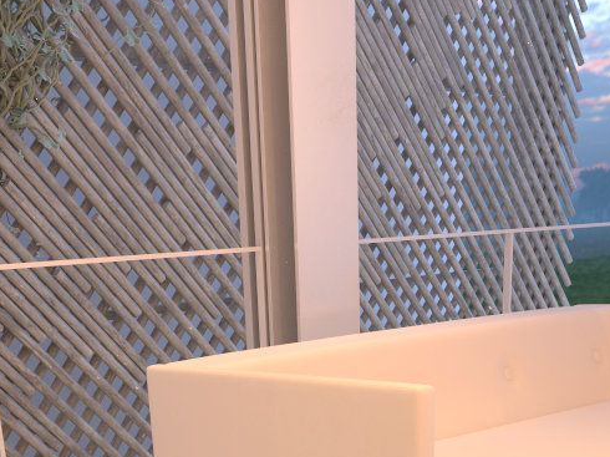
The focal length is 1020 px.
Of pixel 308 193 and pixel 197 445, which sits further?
pixel 308 193

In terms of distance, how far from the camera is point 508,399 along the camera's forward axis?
1696 mm

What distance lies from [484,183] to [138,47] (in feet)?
6.71

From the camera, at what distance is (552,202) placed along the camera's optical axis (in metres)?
5.83

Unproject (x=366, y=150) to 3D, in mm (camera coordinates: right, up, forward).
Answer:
(242, 278, 4626)

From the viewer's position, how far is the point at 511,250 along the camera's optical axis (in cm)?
250

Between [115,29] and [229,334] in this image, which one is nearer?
[115,29]

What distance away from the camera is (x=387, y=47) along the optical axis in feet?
15.5

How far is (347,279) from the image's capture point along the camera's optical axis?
2031mm

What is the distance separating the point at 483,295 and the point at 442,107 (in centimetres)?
86

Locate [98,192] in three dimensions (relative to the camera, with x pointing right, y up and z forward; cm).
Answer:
(-66, 11, 360)

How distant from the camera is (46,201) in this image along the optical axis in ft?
11.3

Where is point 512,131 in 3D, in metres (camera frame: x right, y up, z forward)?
(0.95, 0.39, 5.43)

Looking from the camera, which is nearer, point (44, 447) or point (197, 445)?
point (197, 445)

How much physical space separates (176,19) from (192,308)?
901mm

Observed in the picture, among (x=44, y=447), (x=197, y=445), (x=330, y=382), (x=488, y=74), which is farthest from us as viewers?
(x=488, y=74)

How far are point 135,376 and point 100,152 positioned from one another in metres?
0.70

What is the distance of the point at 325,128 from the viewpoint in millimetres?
2004

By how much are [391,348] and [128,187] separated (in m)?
2.24

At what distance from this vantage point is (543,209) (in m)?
5.82

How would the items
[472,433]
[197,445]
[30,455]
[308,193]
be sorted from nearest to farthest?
[197,445], [472,433], [308,193], [30,455]

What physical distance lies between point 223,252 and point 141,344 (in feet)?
11.1

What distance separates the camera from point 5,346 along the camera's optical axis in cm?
327
